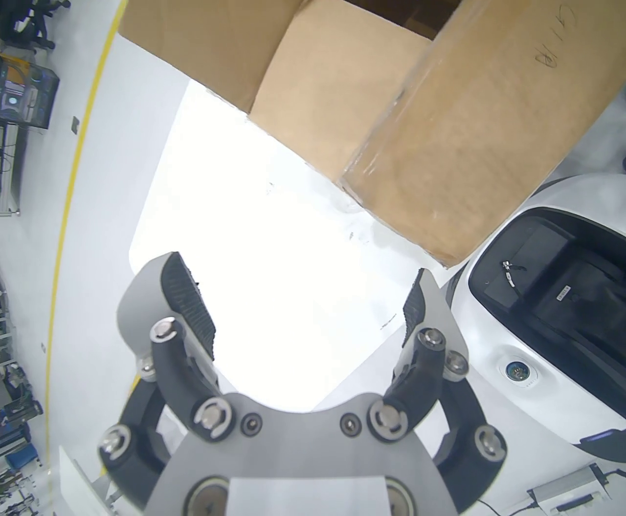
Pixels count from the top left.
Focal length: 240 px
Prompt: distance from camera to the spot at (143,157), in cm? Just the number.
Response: 141.5

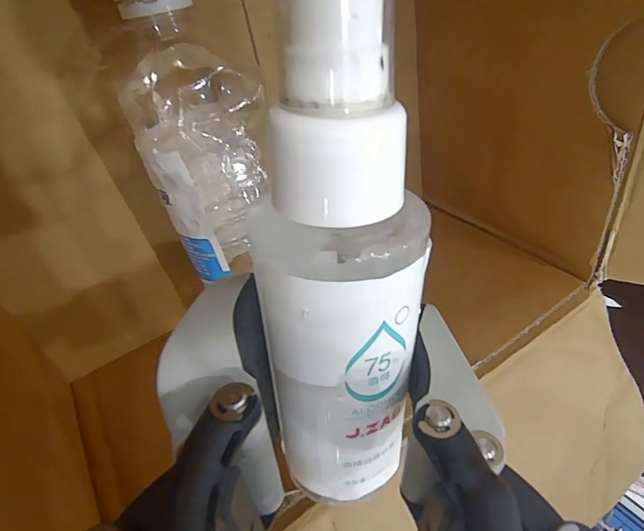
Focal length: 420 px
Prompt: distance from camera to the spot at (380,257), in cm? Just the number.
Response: 9.0

